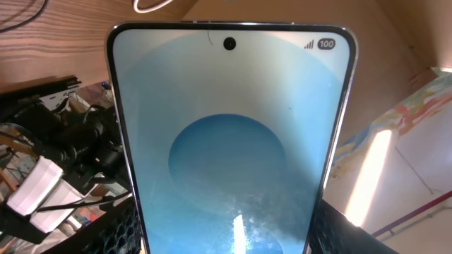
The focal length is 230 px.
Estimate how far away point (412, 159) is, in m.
2.56
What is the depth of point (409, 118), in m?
2.92
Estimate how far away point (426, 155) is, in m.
2.47
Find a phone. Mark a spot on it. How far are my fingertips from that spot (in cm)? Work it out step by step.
Where the fingertips would meet: at (224, 208), depth ~ 9.5 cm
Phone: at (231, 89), depth ~ 7.0 cm
Ahead = object depth - fingertip depth = 7.0 - 9.5 = -2.5 cm
Right of the fingertips ~ 0.2 cm
Down from the fingertips ~ -4.5 cm
Straight-line distance = sqrt(ahead**2 + right**2 + down**2) = sqrt((-2.5)**2 + 0.2**2 + (-4.5)**2) = 5.2 cm
